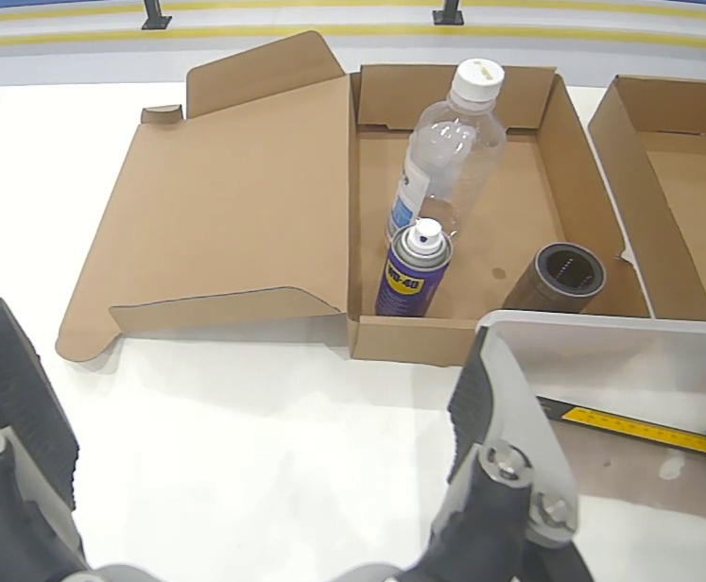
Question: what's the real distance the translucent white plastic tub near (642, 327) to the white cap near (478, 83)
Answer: about 18.6 centimeters

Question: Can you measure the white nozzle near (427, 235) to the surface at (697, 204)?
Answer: about 35.9 centimeters

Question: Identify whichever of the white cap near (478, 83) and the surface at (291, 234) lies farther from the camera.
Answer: the surface at (291, 234)

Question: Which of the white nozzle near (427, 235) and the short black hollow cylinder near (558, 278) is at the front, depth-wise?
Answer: the white nozzle

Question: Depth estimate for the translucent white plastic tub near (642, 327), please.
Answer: about 32.7 centimeters

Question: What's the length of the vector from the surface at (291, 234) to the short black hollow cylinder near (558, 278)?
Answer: about 21.5 centimeters

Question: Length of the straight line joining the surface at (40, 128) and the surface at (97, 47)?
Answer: about 202.2 centimeters

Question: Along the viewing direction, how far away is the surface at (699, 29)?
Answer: about 230.3 centimeters

